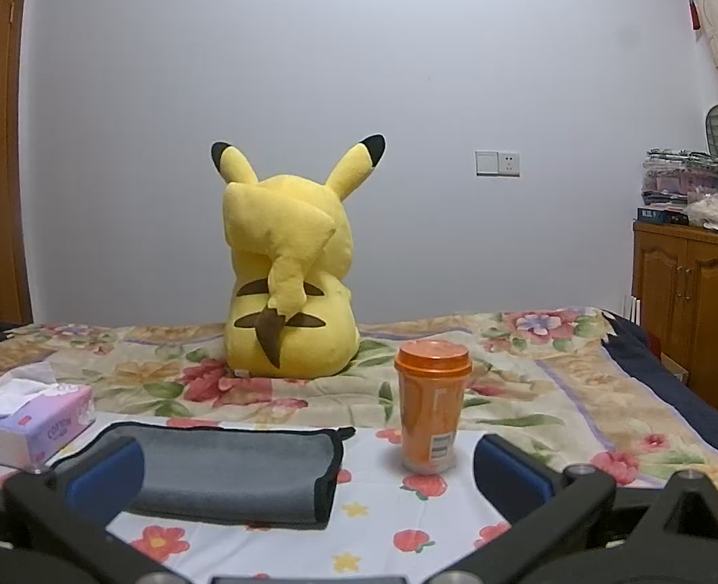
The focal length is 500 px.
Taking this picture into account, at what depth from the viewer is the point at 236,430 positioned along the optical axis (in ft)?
1.954

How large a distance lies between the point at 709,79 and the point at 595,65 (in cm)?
56.0

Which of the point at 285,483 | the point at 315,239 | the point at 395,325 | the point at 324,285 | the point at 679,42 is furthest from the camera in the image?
the point at 679,42

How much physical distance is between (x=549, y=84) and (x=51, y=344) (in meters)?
1.877

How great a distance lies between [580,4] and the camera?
1673 mm

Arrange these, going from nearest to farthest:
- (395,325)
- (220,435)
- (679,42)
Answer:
1. (220,435)
2. (395,325)
3. (679,42)

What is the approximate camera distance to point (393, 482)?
1.647ft

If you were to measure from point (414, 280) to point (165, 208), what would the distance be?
1009 mm

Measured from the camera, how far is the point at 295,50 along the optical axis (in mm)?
1742

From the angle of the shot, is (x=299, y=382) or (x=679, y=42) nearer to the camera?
(x=299, y=382)

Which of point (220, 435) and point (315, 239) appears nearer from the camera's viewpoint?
point (220, 435)

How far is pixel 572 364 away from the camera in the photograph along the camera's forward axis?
0.903m

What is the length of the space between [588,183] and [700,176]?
1.541 ft

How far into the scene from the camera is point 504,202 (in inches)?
72.11

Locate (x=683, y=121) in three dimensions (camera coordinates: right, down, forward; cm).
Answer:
(139.4, -73.9, 171.9)

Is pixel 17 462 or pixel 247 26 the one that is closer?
pixel 17 462

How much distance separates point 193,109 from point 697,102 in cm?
212.0

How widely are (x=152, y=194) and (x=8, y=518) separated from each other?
6.486 ft

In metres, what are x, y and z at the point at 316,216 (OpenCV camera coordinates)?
(-0.069, -0.125, 0.826)

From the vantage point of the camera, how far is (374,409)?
0.726 metres

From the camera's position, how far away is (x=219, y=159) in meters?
1.000

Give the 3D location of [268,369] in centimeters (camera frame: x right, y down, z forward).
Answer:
(-15.3, 13.1, 83.6)

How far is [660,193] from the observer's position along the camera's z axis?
1650mm
